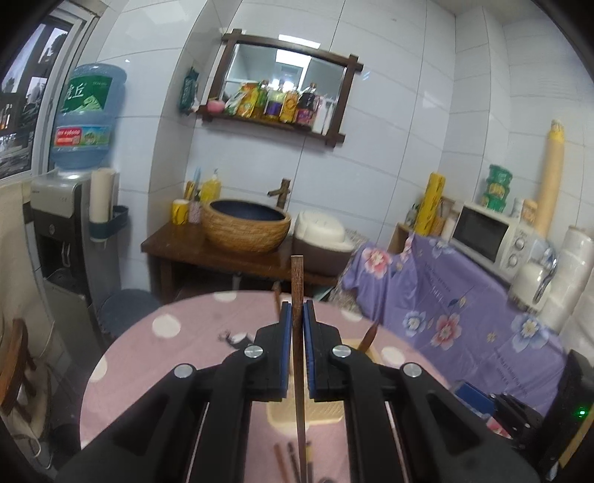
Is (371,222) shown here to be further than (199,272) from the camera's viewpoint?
Yes

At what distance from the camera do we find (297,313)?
11.6cm

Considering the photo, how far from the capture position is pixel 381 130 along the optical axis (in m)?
1.109

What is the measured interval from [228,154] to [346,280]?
0.850 metres

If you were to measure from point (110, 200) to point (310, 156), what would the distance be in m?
0.959

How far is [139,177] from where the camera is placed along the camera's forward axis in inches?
27.09

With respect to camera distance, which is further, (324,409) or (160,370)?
(160,370)

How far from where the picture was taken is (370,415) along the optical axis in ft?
0.148

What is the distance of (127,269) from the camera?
32.17 inches

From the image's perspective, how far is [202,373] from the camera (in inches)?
2.64

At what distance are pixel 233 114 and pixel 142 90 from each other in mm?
468

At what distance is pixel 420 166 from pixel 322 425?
1.428m

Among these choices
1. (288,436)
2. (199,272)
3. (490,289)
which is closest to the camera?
(288,436)

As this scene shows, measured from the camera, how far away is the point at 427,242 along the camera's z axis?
3.443 ft

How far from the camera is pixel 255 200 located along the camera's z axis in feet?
3.895

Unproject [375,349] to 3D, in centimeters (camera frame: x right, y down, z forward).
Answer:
(20.1, 25.8, 52.4)

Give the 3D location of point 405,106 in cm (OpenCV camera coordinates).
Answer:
(64.6, -86.3, 105.6)
